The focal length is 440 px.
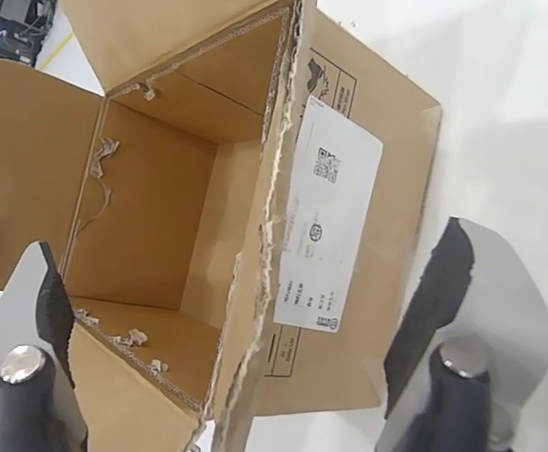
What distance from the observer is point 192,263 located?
0.532m

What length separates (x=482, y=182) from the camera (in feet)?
0.993

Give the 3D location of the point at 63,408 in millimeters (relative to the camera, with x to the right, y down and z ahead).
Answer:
(-39, 34, 76)

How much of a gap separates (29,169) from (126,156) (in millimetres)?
99

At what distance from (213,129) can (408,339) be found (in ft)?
1.399

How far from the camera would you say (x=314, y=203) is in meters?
0.252

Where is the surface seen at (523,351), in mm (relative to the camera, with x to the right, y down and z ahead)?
(47, 24, 83)

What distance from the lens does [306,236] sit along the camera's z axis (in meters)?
0.250

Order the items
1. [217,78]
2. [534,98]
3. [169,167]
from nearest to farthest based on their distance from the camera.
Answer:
[534,98]
[217,78]
[169,167]

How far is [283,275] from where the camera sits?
240mm

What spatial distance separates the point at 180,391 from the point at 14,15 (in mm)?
5452

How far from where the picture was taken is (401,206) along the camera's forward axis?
1.026 feet

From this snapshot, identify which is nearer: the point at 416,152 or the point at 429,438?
the point at 429,438

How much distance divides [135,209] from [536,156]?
38.5 cm

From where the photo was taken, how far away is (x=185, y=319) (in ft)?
1.575

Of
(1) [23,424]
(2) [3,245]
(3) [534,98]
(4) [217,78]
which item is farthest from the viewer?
(2) [3,245]

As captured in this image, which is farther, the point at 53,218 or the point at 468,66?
the point at 53,218

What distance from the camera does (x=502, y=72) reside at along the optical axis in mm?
308

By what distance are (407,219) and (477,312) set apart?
0.791 feet

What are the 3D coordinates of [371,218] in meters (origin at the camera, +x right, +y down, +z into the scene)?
(0.062, -0.004, 0.290)

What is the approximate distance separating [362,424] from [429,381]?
28.1 cm

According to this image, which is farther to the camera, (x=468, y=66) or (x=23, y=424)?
(x=468, y=66)

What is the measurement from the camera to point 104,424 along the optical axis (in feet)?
0.865
